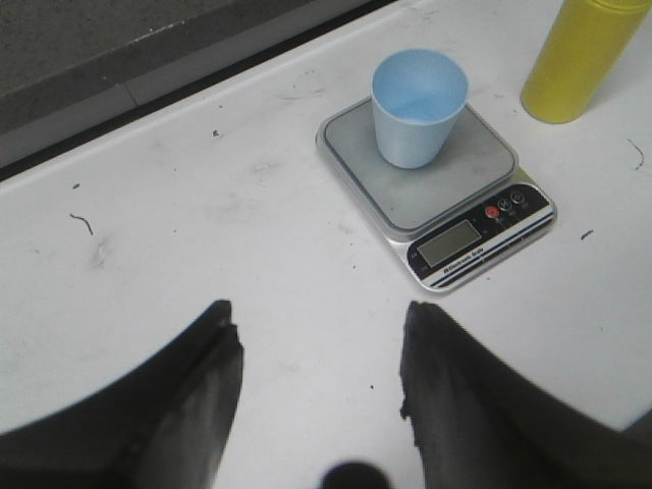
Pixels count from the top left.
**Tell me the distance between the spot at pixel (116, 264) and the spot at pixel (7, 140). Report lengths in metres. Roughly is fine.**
0.16 m

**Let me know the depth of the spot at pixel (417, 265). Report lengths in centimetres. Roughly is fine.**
43 cm

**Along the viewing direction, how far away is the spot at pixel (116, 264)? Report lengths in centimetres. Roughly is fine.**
46 cm

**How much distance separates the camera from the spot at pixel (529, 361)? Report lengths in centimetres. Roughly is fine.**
41 cm

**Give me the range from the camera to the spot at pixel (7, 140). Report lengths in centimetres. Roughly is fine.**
48 cm

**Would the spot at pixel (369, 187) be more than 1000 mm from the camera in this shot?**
no

